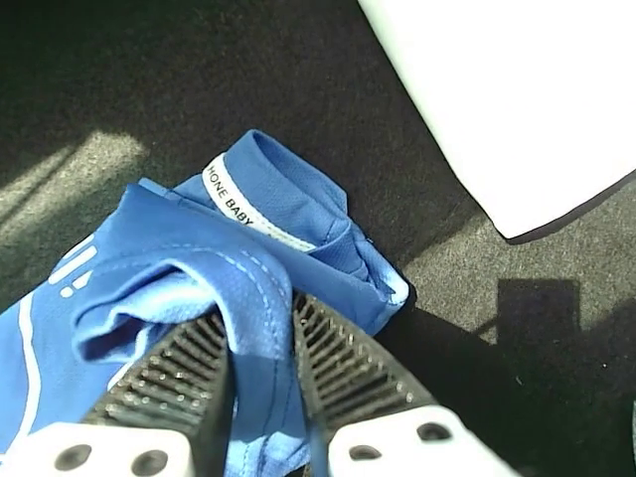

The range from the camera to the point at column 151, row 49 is 18.0 cm.
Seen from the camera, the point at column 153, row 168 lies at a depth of 18.1 cm.
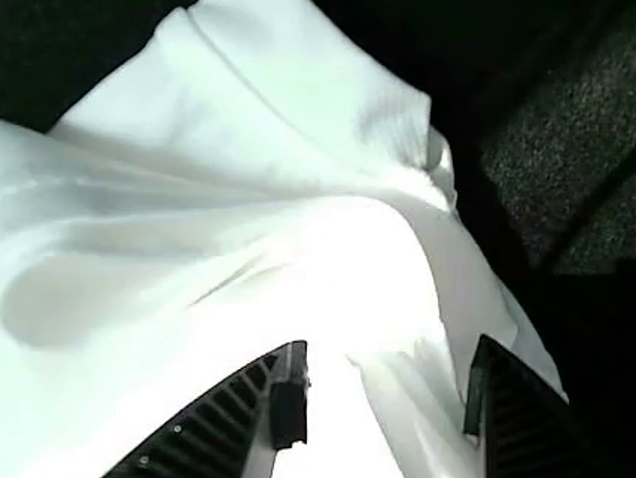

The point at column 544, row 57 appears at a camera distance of 14.2 cm.
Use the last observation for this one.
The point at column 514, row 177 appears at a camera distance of 14.9 cm.
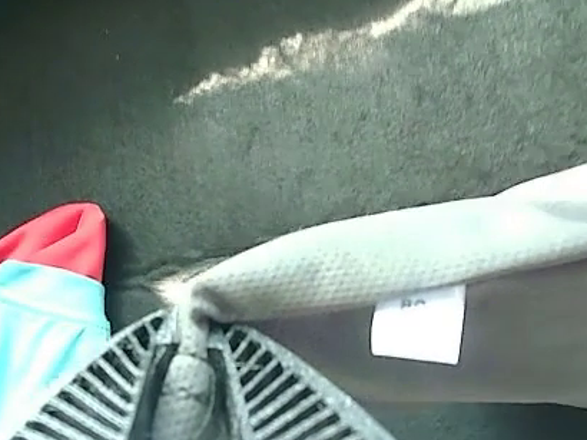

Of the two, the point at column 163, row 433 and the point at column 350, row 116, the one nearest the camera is the point at column 163, row 433.
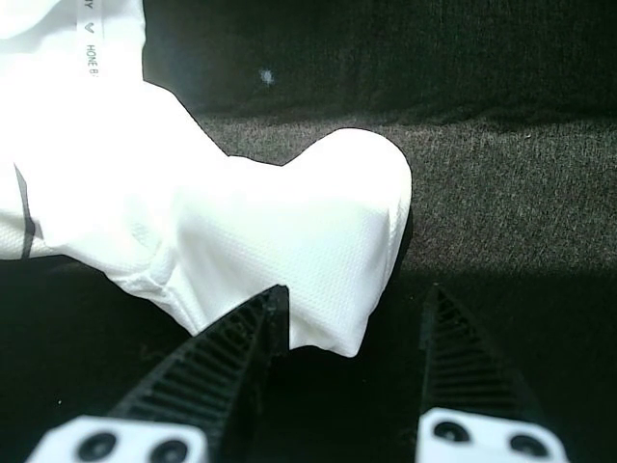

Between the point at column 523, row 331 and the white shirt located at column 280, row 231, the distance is 13.3 cm.
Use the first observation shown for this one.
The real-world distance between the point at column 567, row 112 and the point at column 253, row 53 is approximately 12.1 cm.
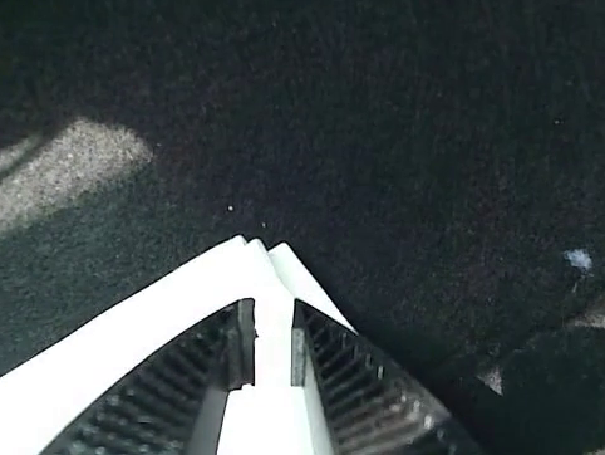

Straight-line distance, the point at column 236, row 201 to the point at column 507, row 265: 7.8 cm.
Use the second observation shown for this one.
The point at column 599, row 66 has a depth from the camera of 14.1 cm.
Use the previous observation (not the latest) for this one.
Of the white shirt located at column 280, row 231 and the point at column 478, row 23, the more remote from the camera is the point at column 478, row 23.
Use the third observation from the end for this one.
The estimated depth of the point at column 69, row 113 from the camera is 40.8 cm.
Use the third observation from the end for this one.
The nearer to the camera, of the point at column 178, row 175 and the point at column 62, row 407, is the point at column 62, row 407.
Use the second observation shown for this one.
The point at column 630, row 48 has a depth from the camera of 14.0 cm.
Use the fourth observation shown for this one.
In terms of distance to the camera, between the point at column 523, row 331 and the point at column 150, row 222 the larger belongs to the point at column 523, row 331.
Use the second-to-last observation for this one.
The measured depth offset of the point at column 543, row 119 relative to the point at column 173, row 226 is 5.3 cm.
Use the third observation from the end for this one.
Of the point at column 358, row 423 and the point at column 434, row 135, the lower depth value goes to the point at column 358, row 423.
